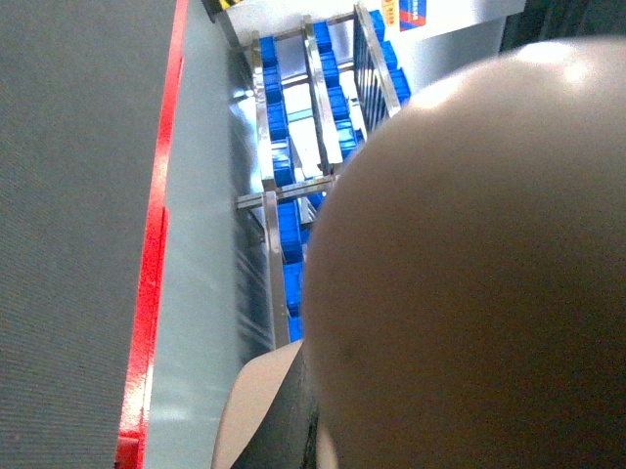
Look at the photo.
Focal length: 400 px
[request] What's the z-distance of the spot at pixel (479,303) from the camera?
[reply] Approximately 2.1 in
[request] Estimate how far from the lens the spot at pixel (17,422) is.
[reply] Approximately 8.6 in
[request] Identify whichever of the spot at pixel (390,206) and the spot at pixel (43,260) lies farther from the camera.
[reply] The spot at pixel (43,260)
[request] From where the camera stands, is the spot at pixel (46,202) or the spot at pixel (27,366) closer?
[reply] The spot at pixel (27,366)
